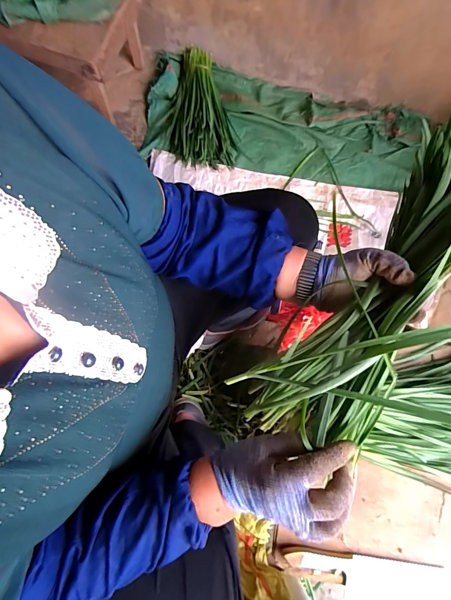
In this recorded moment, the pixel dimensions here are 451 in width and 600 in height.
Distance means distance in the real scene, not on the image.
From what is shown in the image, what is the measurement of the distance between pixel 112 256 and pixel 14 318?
0.295 ft

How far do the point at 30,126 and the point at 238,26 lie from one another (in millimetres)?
1059

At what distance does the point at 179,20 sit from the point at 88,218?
1106 mm

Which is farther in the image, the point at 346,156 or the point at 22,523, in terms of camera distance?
the point at 346,156

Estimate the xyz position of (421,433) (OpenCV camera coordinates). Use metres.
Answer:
(0.347, 0.237, 0.575)

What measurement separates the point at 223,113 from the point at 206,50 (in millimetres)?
231

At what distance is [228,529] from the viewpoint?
18.93 inches

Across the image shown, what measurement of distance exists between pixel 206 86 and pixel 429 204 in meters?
0.935

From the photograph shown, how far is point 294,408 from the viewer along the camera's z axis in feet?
1.350

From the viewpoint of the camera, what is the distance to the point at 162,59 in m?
1.143

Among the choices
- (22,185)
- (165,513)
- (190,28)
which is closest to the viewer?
(22,185)

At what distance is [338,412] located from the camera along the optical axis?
382 millimetres

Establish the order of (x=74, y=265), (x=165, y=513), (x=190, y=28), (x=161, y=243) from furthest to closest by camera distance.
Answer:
(x=190, y=28) → (x=161, y=243) → (x=165, y=513) → (x=74, y=265)

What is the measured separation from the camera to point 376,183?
1.030 meters

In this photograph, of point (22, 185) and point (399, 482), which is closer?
point (22, 185)

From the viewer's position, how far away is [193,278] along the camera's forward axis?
0.434 metres

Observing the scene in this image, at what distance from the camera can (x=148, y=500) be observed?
1.131 ft

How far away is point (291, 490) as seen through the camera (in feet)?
0.992

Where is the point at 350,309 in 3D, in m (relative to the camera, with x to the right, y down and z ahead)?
(0.140, 0.011, 0.363)

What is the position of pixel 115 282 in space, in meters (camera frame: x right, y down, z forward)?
(-0.098, -0.016, 0.290)

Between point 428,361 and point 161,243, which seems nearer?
point 161,243

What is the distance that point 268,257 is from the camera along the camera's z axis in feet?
1.290

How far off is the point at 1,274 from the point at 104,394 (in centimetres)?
13.3
